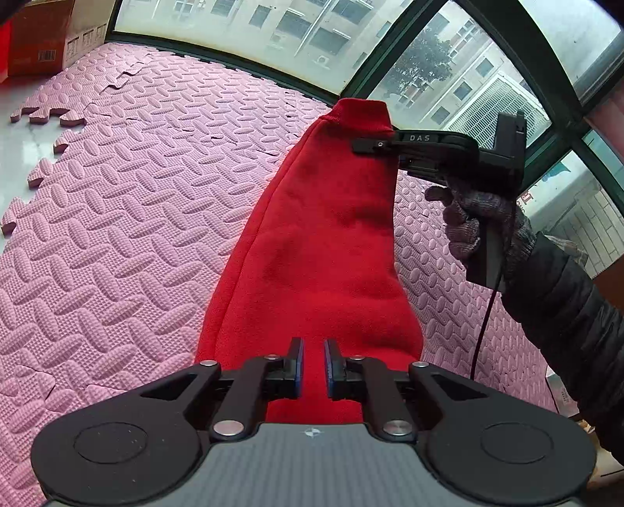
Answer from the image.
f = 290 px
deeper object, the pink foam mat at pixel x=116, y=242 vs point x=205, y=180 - Point x=205, y=180
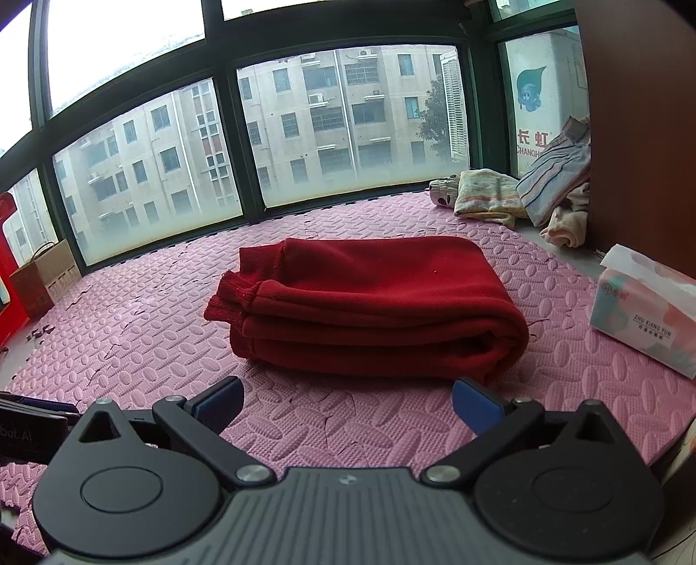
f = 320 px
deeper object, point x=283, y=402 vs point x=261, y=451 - Point x=283, y=402
